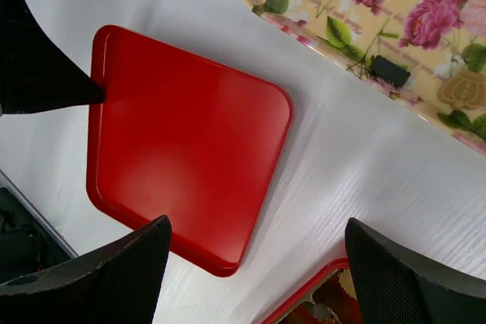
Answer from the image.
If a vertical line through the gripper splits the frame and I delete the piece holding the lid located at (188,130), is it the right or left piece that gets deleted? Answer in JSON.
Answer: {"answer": "left"}
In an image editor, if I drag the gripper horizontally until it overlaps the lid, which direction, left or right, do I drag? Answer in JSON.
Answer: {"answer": "left"}
